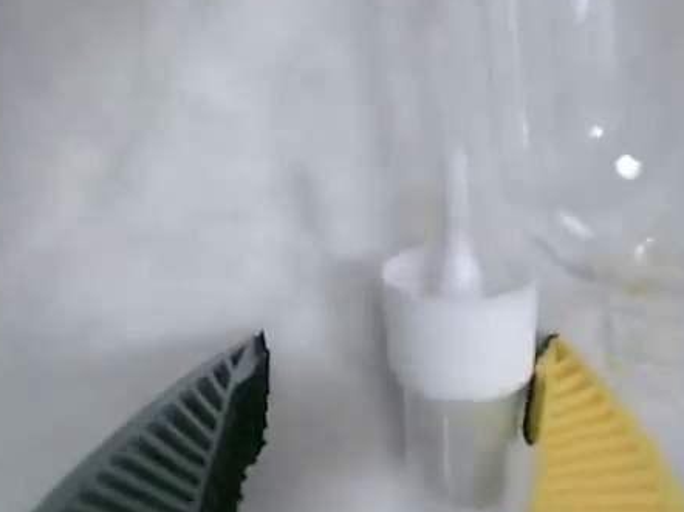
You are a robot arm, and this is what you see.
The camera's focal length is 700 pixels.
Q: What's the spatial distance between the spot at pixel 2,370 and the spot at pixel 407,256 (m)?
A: Straight line: 0.076 m.
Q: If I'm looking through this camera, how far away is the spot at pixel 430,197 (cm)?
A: 11.3 cm, roughly.
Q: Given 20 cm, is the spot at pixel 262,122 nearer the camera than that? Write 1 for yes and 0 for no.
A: 1
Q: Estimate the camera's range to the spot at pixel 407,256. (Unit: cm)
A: 11.5 cm from the camera.
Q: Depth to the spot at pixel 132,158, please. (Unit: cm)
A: Around 11.3 cm.
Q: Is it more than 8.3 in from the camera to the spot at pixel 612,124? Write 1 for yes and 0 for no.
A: 0
